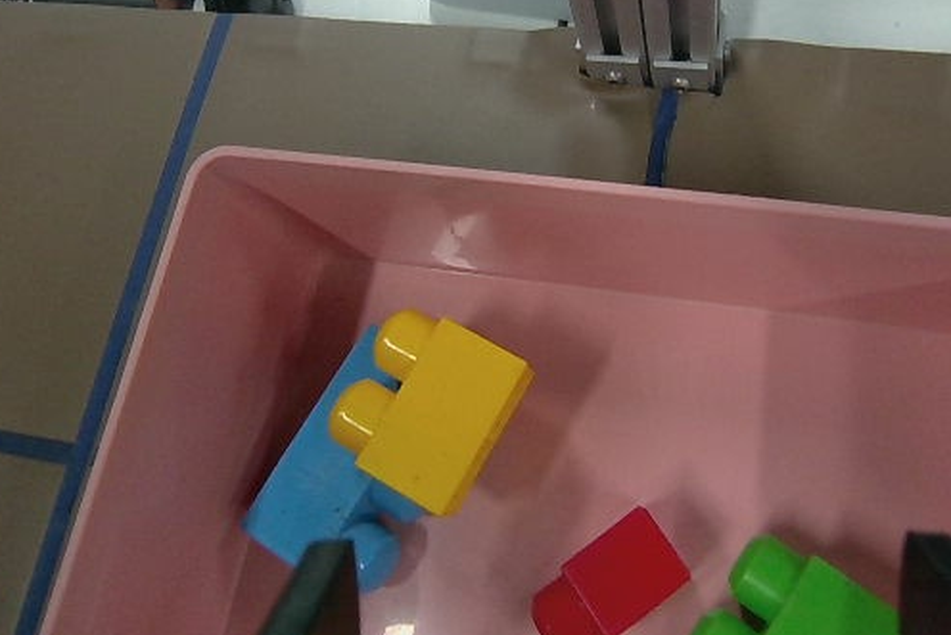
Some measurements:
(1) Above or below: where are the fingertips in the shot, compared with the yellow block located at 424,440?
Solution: below
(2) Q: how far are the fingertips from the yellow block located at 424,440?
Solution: approx 17.3 centimeters
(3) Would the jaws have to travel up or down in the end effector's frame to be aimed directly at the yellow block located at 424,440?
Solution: down
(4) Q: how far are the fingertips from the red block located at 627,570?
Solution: approx 17.2 centimeters
